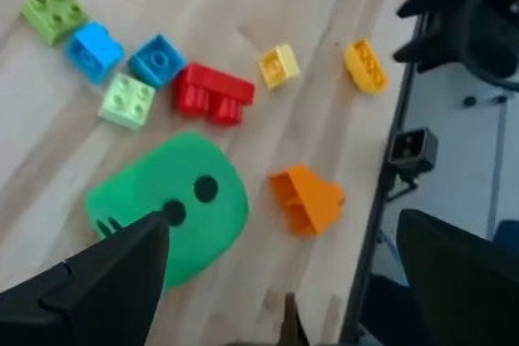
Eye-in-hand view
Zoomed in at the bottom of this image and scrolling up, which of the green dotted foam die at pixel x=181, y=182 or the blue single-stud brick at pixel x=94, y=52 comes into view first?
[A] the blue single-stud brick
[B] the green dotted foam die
B
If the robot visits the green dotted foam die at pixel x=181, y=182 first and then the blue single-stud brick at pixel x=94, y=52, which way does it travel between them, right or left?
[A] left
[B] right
A
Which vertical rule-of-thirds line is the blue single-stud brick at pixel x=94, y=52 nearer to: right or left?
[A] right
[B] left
B
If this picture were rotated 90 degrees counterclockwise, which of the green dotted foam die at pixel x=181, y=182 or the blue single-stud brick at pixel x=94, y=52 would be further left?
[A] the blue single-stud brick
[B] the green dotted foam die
A
